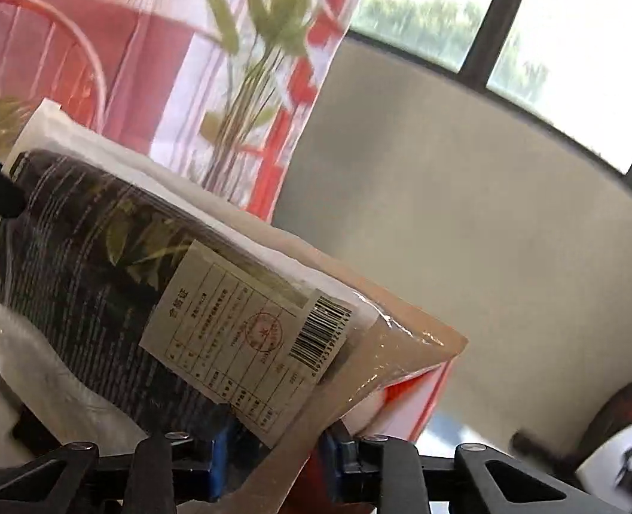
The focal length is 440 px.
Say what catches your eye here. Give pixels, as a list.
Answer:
- packet [155,277]

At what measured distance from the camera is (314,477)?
0.243 m

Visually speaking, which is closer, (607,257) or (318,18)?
(318,18)

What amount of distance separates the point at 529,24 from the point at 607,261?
97.8cm

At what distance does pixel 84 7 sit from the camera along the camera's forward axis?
45.2cm

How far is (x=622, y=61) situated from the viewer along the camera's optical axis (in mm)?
1363

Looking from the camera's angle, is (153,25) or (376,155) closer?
(153,25)

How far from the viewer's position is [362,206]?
5.901 ft

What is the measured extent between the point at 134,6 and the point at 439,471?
25.34 inches

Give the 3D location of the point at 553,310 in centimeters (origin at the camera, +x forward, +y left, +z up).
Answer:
(153.3, -91.2, -17.6)

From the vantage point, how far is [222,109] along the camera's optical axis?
2.561 ft

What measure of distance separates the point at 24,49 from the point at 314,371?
0.542 m

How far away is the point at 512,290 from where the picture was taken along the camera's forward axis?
5.230 feet

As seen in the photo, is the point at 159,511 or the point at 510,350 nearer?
the point at 159,511

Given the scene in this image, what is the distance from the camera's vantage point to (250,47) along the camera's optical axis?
74.1 centimetres

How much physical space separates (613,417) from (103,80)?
1.700m

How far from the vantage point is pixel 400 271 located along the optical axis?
1778 millimetres

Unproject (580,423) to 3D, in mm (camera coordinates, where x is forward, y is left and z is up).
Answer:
(1517, -1110, -640)
